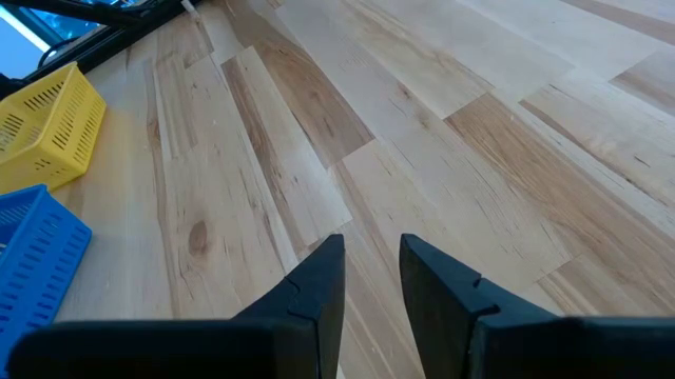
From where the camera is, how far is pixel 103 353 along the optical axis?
0.04 meters

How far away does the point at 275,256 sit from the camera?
0.23 meters

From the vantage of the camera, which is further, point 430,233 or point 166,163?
point 166,163

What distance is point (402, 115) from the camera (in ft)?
0.84

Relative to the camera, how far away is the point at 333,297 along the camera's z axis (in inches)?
2.93

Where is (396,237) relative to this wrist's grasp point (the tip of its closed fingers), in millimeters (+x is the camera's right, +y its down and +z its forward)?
(21, 10, 95)

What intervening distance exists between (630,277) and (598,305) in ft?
0.07

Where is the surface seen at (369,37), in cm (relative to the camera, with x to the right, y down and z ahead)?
(2.5, -14.4, 32.3)

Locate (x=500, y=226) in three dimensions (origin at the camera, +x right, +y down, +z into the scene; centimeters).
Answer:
(8.5, 2.0, 18.6)

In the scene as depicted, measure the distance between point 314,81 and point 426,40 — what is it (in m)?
0.10

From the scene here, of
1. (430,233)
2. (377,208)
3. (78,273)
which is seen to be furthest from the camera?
(78,273)

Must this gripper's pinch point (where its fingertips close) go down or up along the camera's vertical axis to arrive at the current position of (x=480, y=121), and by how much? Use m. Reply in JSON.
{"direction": "up", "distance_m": 0.064}

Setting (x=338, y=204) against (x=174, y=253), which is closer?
(x=338, y=204)

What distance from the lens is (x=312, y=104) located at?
29.7 centimetres

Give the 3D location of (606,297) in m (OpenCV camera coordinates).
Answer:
(0.118, 0.048, 0.153)

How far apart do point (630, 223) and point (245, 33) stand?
1.374 ft

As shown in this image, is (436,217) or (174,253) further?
(174,253)

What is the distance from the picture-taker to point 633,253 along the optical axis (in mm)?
158

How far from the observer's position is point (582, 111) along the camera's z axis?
0.20 m

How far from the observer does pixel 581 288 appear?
0.16 metres

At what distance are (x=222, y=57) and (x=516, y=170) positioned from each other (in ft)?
1.15

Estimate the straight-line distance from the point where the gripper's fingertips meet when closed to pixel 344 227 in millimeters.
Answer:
112

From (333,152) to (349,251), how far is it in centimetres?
8.3

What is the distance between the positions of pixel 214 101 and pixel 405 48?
0.656ft

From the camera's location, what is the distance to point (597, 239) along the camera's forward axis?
0.545ft

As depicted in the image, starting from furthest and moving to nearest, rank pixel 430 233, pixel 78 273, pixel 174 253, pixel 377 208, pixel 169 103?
1. pixel 169 103
2. pixel 78 273
3. pixel 174 253
4. pixel 377 208
5. pixel 430 233

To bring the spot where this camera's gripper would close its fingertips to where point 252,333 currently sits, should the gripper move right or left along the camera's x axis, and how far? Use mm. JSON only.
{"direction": "left", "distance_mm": 20}
